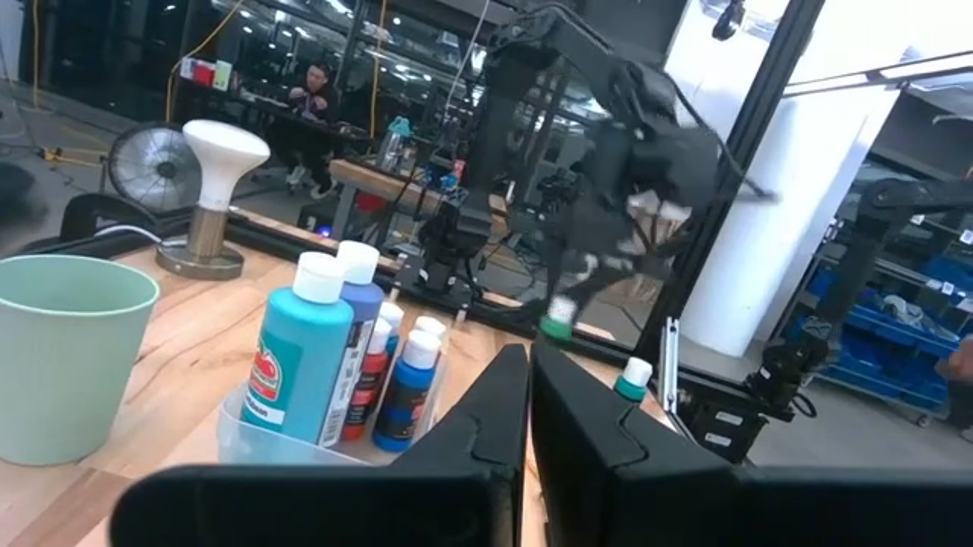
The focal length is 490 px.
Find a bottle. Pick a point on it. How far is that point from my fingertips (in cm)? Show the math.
Where the fingertips would meet: at (535, 363), depth ≈ 11.0 cm
Bottle: at (306, 328), depth ≈ 27.6 cm
Forward = object depth - fingertip depth = 27.6 - 11.0 = 16.6 cm
Right of the fingertips ≈ -11.3 cm
Down from the fingertips ≈ 1.0 cm
Distance = √(forward² + right² + down²) = √(16.6² + (-11.3)² + 1.0²) = 20.1 cm
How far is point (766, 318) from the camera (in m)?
3.69
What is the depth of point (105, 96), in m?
3.60
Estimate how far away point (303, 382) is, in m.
0.29
